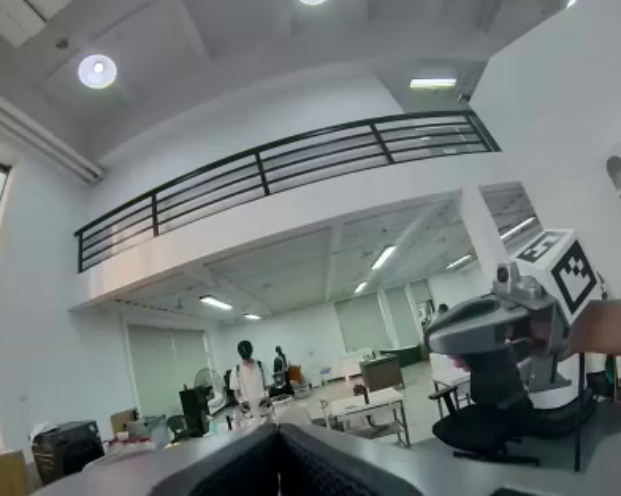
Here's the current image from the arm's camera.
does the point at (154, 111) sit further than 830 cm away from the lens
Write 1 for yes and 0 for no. 0
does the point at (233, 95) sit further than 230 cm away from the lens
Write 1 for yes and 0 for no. 1
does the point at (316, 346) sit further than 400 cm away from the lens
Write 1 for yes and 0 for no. 1
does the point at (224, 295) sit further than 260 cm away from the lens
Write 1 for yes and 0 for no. 1
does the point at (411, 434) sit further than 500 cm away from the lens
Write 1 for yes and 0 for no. 0
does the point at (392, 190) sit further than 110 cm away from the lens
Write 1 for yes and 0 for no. 1
